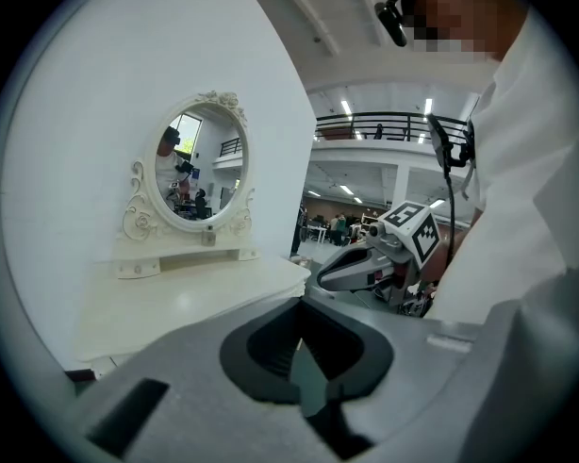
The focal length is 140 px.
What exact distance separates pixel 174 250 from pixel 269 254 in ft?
1.965

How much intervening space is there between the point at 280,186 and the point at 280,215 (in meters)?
0.243

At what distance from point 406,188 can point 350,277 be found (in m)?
2.952

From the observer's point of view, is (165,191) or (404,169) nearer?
(165,191)

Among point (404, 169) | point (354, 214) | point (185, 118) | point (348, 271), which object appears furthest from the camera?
point (354, 214)

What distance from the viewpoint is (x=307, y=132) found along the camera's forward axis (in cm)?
118.8

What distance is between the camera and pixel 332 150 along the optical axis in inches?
119.20

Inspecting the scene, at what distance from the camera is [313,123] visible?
1.225 meters

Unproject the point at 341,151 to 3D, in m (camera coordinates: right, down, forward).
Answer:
(1.187, -1.839, 2.894)

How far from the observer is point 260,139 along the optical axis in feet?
2.654

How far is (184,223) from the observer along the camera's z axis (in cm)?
58.1

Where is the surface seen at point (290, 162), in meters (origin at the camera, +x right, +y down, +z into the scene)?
(0.010, -0.573, 1.116)

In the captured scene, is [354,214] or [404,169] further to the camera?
[354,214]

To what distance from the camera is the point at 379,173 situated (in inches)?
122.41

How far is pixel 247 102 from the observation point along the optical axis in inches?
25.09

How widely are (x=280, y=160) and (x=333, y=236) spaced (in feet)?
16.929

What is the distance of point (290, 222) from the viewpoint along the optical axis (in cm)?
134.0

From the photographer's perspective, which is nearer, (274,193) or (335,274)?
(335,274)

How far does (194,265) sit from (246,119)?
830 mm

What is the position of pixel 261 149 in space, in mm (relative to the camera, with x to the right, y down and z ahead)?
(-182, -532, 843)

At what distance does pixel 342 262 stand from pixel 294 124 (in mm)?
1228

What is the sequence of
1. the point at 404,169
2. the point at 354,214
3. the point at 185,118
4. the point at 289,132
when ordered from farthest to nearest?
1. the point at 354,214
2. the point at 404,169
3. the point at 289,132
4. the point at 185,118

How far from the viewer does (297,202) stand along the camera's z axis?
4.408 ft
